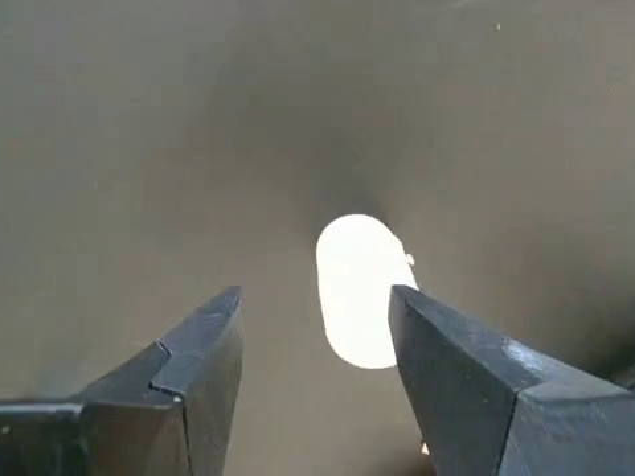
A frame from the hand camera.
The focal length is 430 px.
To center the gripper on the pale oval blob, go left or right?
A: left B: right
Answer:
B
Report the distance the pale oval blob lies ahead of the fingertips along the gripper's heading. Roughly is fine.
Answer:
3 in
